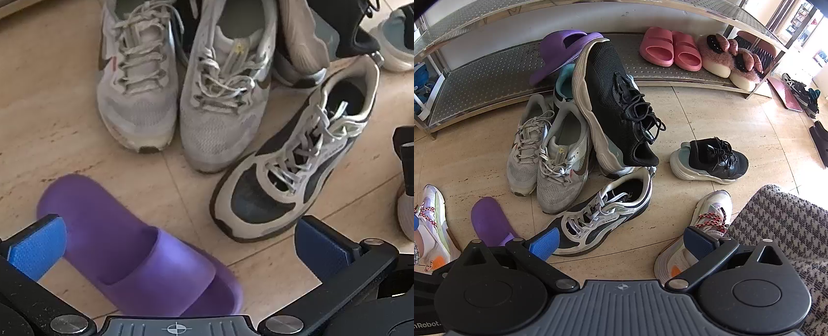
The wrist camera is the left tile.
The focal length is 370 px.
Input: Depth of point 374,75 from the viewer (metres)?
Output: Point 374,75 sits about 0.382 metres away.
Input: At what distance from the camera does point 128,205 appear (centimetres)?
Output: Somewhere near 42.8 centimetres.
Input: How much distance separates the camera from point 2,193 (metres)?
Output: Estimated at 0.419 metres.
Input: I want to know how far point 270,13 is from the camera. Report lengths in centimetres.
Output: Roughly 34.3 centimetres.
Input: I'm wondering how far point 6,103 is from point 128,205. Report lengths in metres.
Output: Straight line: 0.222 metres.
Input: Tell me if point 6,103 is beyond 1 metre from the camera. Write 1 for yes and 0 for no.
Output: 0
